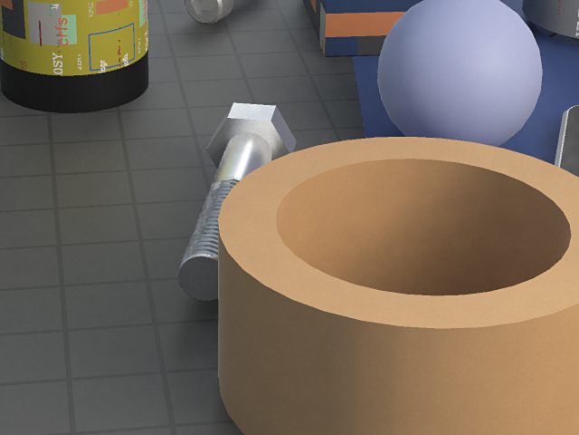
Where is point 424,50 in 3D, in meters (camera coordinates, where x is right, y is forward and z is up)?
(0.045, 0.527, 0.055)

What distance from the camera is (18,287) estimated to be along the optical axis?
1.550 feet

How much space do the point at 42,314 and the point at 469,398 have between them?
14.3cm

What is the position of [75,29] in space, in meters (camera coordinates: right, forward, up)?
(-0.077, 0.572, 0.068)

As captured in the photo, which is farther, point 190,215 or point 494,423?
point 190,215

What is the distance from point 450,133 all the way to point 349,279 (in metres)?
0.10

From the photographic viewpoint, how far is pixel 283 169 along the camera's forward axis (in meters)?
0.44

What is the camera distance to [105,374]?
1.416ft

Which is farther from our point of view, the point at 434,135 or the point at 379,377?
the point at 434,135

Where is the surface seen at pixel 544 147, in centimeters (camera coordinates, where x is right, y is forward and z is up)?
(9.1, 56.7, 2.5)

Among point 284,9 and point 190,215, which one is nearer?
point 190,215

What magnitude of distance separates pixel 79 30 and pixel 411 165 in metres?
0.18

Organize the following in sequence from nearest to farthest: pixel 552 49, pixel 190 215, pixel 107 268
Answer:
pixel 107 268 < pixel 190 215 < pixel 552 49

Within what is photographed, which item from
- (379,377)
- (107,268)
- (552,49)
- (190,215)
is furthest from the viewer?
(552,49)

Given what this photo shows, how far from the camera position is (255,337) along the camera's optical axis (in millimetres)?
390

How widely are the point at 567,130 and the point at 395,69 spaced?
69 millimetres

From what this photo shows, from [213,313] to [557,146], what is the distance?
15.5cm

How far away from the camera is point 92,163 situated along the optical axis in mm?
549

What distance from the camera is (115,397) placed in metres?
0.42

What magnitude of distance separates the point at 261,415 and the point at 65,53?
222 mm

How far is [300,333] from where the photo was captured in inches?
14.82

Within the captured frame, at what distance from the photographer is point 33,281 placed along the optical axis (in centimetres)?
47.6

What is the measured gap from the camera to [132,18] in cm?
58.4
